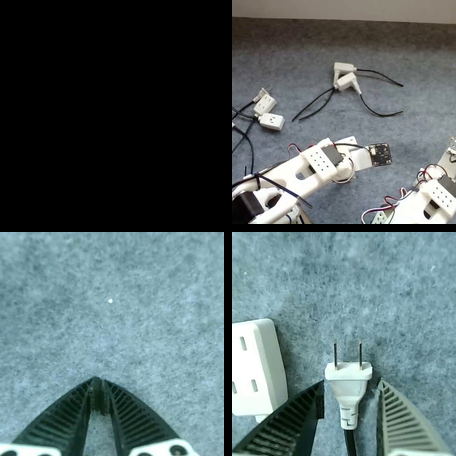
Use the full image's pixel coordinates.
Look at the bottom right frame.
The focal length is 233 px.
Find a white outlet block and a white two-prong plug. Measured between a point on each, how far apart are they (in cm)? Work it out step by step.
White outlet block: pixel (246, 366), depth: about 11.4 cm
White two-prong plug: pixel (349, 374), depth: about 11.9 cm
Offset across the image: about 5.1 cm
Depth offset = 11.9 - 11.4 = 0.5 cm
Straight-line distance = sqrt(offset across the image^2 + depth offset^2) = sqrt(5.1^2 + 0.5^2) = 5.1 cm
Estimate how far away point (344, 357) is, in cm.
12.7
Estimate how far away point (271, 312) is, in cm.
12.5
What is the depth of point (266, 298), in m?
0.12
